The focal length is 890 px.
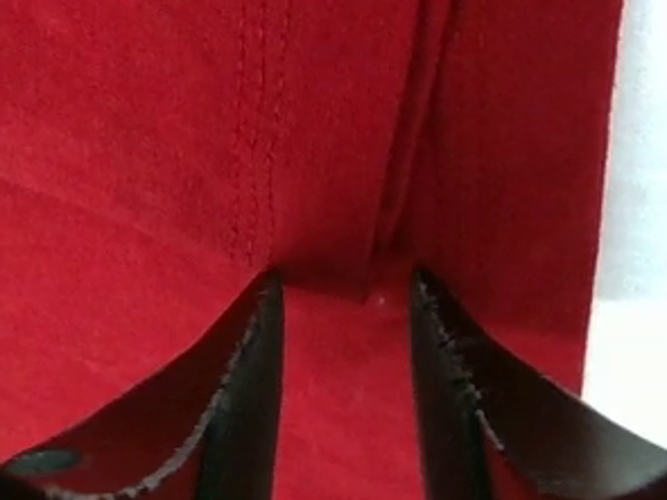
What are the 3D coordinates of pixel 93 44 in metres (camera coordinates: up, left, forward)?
(0.030, 0.035, 0.129)

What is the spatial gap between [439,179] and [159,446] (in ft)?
0.223

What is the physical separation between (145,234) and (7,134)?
0.029 metres

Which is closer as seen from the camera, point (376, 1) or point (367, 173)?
point (376, 1)

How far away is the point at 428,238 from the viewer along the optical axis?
0.142m

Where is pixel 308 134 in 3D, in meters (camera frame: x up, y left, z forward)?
(0.017, 0.004, 0.130)

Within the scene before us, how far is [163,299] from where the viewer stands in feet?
0.562

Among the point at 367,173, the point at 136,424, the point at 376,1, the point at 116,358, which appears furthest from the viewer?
the point at 116,358

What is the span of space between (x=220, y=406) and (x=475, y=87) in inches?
2.23

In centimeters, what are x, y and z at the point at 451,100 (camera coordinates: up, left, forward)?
(2.1, -1.6, 12.2)

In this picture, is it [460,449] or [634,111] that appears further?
[634,111]

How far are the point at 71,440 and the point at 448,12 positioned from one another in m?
0.068

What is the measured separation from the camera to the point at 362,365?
170 mm

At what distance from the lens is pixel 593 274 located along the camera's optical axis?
0.140 m

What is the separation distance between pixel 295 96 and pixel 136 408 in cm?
5.3

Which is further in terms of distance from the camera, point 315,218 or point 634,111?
point 315,218

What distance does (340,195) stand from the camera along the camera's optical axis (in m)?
0.137

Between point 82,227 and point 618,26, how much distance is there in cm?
10.1

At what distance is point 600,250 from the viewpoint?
0.136 m

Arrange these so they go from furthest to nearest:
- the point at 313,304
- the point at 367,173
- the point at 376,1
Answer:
the point at 313,304 > the point at 367,173 > the point at 376,1

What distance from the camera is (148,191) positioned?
14.8cm

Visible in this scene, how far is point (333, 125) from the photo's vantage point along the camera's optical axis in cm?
12.7

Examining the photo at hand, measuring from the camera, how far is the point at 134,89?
13.3 centimetres
